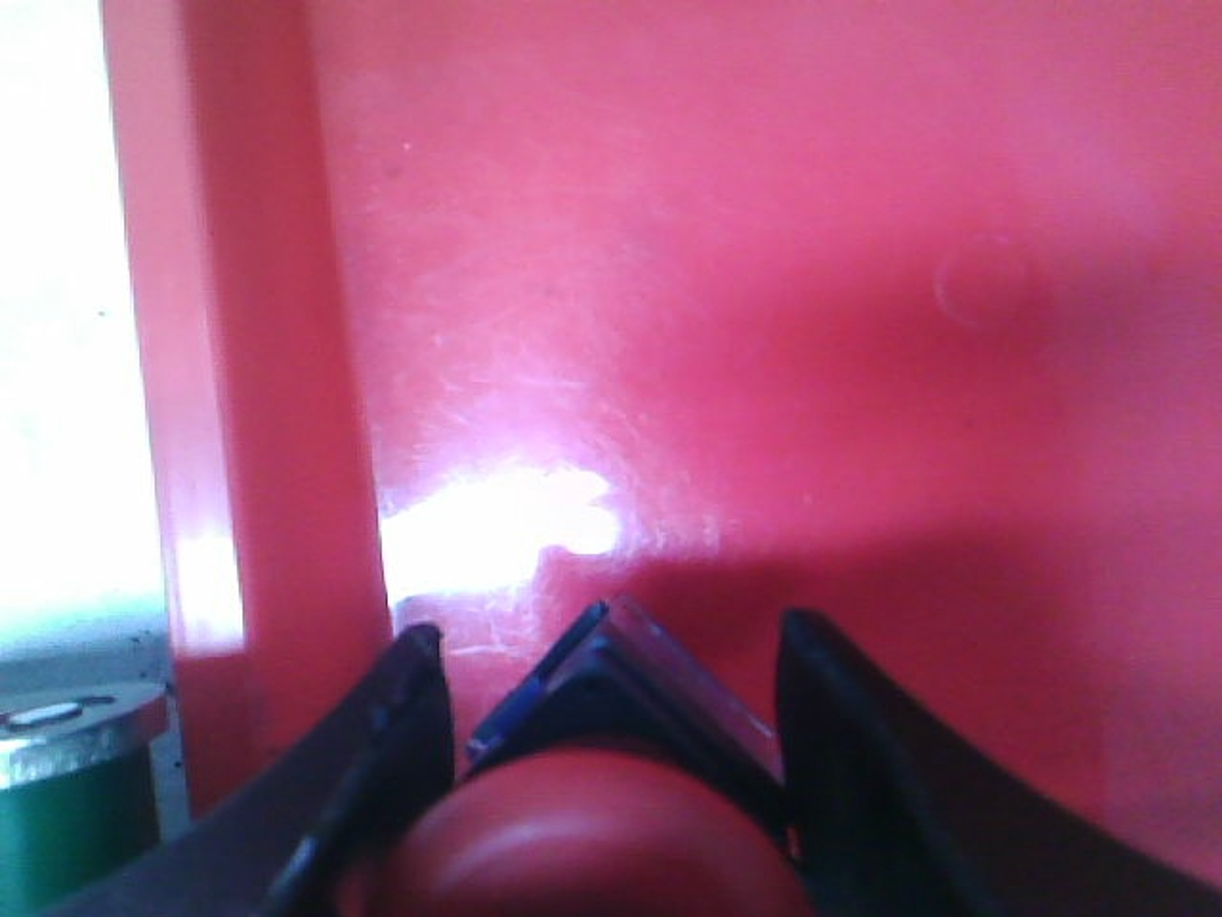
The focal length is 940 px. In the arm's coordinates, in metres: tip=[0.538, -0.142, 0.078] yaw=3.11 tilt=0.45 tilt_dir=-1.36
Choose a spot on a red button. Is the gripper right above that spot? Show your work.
Red button: at (583, 837)
Where the gripper would land: (629, 694)
Offset right in the image ≈ -0.001 m
Offset up in the image ≈ -0.007 m
Image right, in the arm's axes = (cos(yaw), sin(yaw)) = (cos(3.11), sin(3.11)) = (-1.000, 0.032)
Image up, in the arm's axes = (-sin(yaw), cos(yaw)) = (-0.032, -1.000)
Move = offset right × image right + offset up × image up = -0.001 × (-1.000, 0.032) + (-0.007) × (-0.032, -1.000) = (0.001, 0.007) m
New position = tip + move = (0.538, -0.142) + (0.001, 0.007) = (0.539, -0.135) m
Length of the move = √(0.001² + 0.007²) = 0.007 m
Lined up (within 0.02 m)? 0.007 < 0.02, so yes
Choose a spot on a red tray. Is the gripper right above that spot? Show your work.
Red tray: at (766, 289)
Where the gripper would land: (629, 694)
Offset right in the image ≈ 0.021 m
Offset up in the image ≈ 0.062 m
Image right, in the arm's axes = (cos(yaw), sin(yaw)) = (cos(3.11), sin(3.11)) = (-1.000, 0.032)
Image up, in the arm's axes = (-sin(yaw), cos(yaw)) = (-0.032, -1.000)
Move = offset right × image right + offset up × image up = 0.021 × (-1.000, 0.032) + 0.062 × (-0.032, -1.000) = (-0.023, -0.061) m
New position = tip + move = (0.538, -0.142) + (-0.023, -0.061) = (0.515, -0.203) m
Length of the move = √((-0.023)² + (-0.061)²) = 0.065 m
Lined up (within 0.02 m)? 0.065 ≥ 0.02, so no
